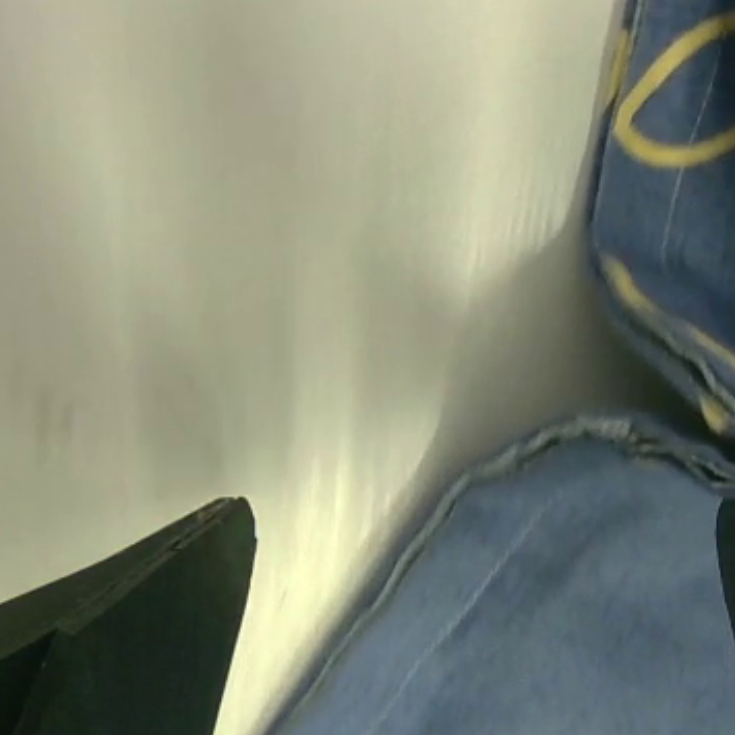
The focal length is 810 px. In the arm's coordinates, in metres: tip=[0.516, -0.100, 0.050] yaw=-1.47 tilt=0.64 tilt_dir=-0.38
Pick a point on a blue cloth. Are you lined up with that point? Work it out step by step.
Blue cloth: at (522, 733)
Spot straight below the gripper: (451, 478)
Gap right in the image ≈ 0.019 m
Gap up in the image ≈ -0.072 m
Image right, in the arm's axes = (cos(yaw), sin(yaw)) = (cos(-1.47), sin(-1.47)) = (0.101, -0.995)
Image up, in the arm's axes = (-sin(yaw), cos(yaw)) = (0.995, 0.101)
Move = gap right · image right + gap up · image up = 0.019 · (0.101, -0.995) + (-0.072) · (0.995, 0.101) = (-0.070, -0.026) m
New position = tip + move = (0.516, -0.100) + (-0.070, -0.026) = (0.446, -0.126) m
Distance to move = √((-0.070)² + (-0.026)²) = 0.075 m
Lined up (within 0.02 m)? 0.075 ≥ 0.02, so no
